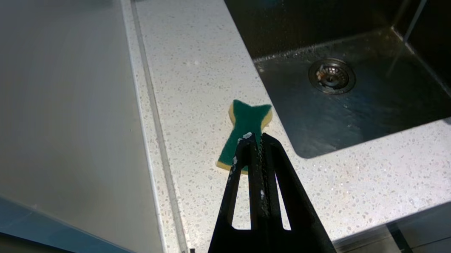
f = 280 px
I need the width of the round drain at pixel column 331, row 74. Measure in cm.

11.6 centimetres

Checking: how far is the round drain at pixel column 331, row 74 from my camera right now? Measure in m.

0.706 metres

